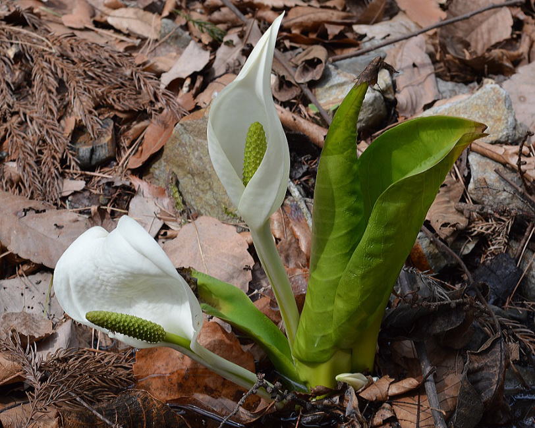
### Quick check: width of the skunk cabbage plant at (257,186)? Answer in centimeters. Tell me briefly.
About 25.2 cm across.

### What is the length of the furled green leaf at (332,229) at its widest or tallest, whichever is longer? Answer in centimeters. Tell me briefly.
16.2 cm, roughly.

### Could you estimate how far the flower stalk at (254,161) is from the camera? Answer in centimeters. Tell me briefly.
About 46.0 cm.

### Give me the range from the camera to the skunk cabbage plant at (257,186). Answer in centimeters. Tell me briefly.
45.2 cm or so.

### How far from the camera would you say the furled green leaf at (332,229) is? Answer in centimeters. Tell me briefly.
Close to 48.4 cm.

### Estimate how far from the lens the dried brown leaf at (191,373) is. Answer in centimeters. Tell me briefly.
Its depth is about 55.3 cm.

